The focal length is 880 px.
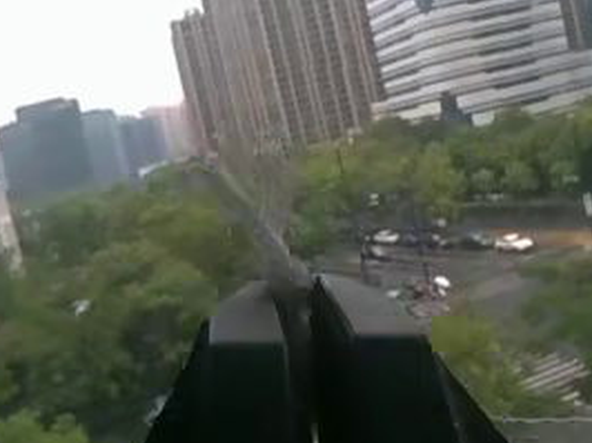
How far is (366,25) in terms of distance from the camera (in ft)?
3.293

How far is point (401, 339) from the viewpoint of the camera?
0.258 ft

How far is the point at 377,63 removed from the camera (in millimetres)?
1011

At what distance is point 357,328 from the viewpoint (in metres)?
0.080

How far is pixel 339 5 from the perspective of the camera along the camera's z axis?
0.999 meters

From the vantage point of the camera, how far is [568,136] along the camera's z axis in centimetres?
98.3

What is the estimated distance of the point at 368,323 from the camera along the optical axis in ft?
0.266
